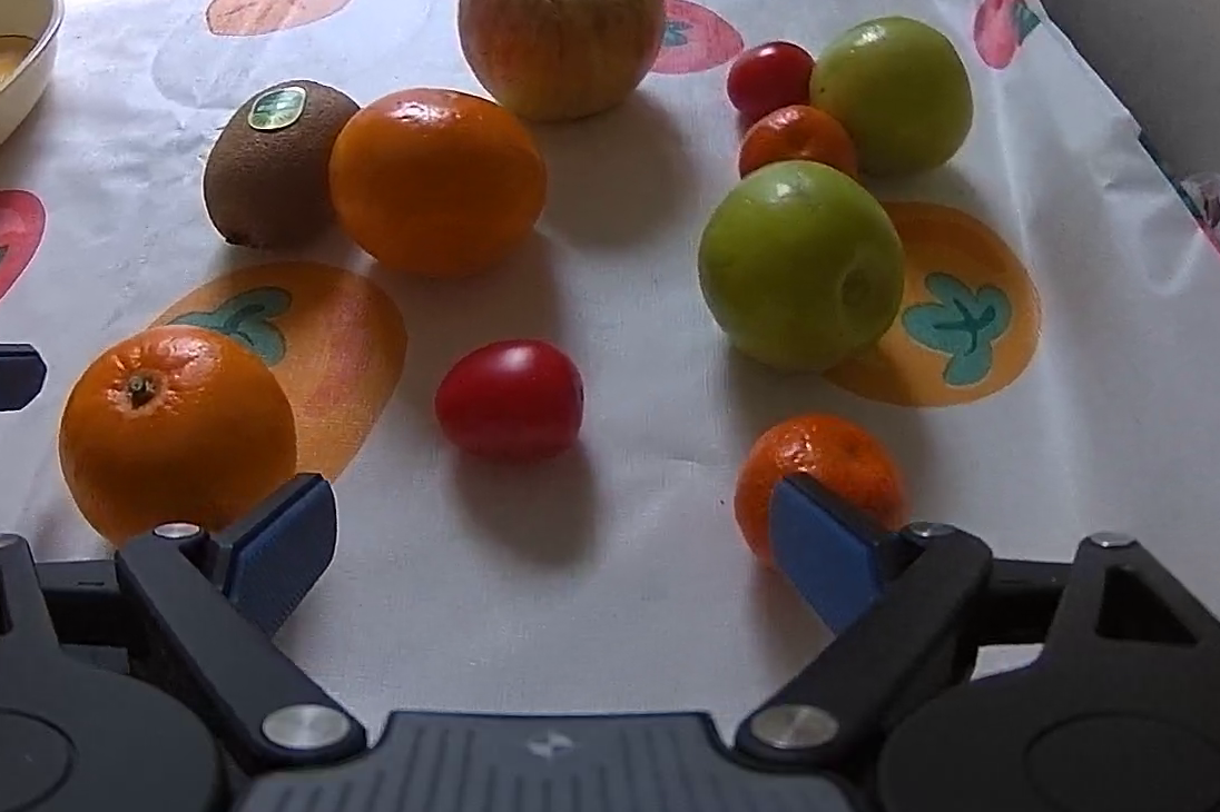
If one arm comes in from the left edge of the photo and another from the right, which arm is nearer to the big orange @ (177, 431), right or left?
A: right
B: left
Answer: B
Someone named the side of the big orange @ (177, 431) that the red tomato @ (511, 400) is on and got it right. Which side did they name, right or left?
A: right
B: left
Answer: A
